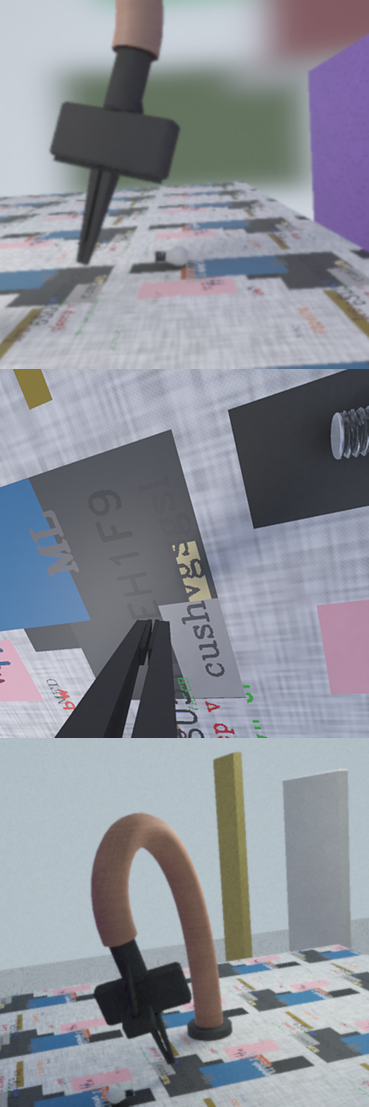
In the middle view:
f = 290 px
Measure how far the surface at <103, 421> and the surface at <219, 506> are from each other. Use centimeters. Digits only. 5.7
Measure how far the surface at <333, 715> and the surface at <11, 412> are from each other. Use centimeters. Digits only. 20.4
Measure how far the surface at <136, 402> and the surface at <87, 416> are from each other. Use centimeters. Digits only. 2.2
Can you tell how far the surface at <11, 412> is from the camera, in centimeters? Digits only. 12.5
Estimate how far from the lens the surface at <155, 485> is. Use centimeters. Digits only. 12.2
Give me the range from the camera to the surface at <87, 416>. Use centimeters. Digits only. 11.8
